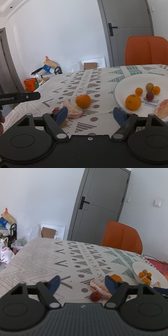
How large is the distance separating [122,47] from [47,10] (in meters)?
1.636

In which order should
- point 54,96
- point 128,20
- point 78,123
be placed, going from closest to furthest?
1. point 78,123
2. point 54,96
3. point 128,20

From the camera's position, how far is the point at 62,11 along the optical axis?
4.532ft

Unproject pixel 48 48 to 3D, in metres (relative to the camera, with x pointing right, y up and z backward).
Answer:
(-0.733, 0.728, -1.805)

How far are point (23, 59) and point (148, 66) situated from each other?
2.608m

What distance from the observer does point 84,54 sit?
1.695 m

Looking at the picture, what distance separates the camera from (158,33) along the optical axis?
38.46 inches

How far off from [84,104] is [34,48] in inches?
84.87

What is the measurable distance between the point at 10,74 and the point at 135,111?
9.717ft

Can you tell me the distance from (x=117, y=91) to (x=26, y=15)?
2528 millimetres

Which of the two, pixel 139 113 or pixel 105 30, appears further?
pixel 105 30

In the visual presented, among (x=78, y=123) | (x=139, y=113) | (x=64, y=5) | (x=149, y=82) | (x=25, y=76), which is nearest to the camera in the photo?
(x=139, y=113)

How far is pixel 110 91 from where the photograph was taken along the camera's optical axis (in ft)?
0.962

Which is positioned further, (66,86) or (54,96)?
(66,86)

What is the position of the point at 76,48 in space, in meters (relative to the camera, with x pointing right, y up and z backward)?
(-0.151, 0.646, -1.679)

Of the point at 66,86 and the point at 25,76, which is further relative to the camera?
the point at 25,76

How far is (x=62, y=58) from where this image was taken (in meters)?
1.838

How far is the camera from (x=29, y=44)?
1.852 metres

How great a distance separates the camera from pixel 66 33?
1.580 m

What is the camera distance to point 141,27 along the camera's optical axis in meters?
1.187

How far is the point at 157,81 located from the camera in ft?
0.774

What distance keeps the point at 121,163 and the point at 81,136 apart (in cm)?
3.2

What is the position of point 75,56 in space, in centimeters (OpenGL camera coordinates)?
(-16.2, 51.1, -175.7)
